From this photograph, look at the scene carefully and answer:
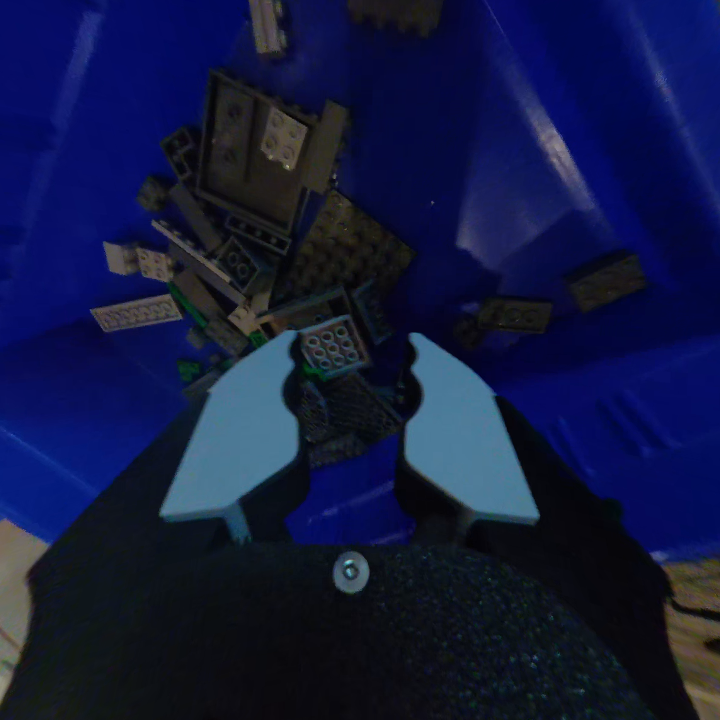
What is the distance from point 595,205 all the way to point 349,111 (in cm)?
10.6

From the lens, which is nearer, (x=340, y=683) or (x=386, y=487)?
(x=340, y=683)

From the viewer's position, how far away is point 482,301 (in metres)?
0.16

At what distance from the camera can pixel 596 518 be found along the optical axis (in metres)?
0.06

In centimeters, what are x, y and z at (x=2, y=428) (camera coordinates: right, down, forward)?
(-18.5, 3.5, 15.9)

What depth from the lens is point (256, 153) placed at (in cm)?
13.7

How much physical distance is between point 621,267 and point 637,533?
10.2 cm

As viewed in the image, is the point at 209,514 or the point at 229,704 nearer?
the point at 229,704

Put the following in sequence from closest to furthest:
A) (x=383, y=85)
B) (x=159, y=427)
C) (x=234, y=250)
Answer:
(x=383, y=85) < (x=234, y=250) < (x=159, y=427)

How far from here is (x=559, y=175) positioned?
0.13 meters

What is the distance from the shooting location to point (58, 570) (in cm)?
5.2

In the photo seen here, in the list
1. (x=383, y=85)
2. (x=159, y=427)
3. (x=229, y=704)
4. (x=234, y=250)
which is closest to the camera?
(x=229, y=704)

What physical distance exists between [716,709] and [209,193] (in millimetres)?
3116

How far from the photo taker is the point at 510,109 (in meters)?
0.12

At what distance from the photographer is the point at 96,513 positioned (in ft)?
0.20

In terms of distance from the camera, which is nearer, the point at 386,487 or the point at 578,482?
the point at 578,482

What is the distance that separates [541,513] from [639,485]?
5.6cm

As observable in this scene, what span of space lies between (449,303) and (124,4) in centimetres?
15.4

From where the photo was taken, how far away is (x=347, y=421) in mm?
192

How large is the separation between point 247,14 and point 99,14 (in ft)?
0.18

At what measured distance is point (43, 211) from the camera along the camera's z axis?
0.405ft

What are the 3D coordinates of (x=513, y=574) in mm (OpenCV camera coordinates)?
(24, 34, 50)

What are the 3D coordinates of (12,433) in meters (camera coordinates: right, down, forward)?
(-0.182, 0.038, 0.161)
